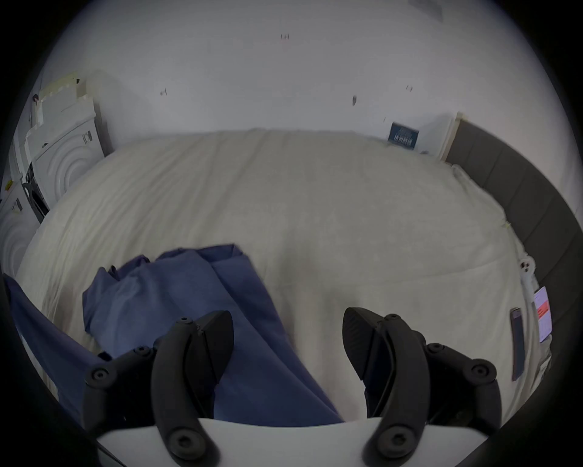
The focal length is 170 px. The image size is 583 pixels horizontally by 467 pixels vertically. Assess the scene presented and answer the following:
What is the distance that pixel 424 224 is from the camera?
25.5 centimetres

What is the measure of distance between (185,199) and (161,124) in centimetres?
87.0

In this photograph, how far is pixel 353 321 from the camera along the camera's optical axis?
95 millimetres

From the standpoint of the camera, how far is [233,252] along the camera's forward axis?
0.192 meters

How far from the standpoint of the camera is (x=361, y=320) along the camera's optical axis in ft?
0.281

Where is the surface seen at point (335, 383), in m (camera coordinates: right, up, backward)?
(0.039, -0.130, -0.111)

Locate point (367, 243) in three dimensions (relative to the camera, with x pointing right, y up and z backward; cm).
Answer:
(10.3, -1.2, -22.1)

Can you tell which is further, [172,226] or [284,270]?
[172,226]

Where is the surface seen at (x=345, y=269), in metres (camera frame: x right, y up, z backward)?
(0.063, -0.041, -0.192)

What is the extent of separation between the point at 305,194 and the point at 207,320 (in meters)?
0.248

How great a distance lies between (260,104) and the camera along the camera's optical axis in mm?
640

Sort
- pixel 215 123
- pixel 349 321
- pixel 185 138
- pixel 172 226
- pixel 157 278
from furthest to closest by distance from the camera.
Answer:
pixel 215 123
pixel 185 138
pixel 172 226
pixel 157 278
pixel 349 321

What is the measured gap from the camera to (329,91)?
0.587 metres

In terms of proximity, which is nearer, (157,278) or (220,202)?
(157,278)

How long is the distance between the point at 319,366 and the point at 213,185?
0.322 meters

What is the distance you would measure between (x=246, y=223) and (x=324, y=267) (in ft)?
0.393

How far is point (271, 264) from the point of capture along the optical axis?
0.626ft

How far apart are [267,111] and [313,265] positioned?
776 millimetres

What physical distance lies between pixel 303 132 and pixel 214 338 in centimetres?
71.8

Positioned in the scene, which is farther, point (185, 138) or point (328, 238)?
point (185, 138)

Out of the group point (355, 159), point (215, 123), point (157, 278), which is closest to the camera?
point (157, 278)

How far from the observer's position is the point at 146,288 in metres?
0.144

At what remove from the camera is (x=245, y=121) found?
69.6 cm
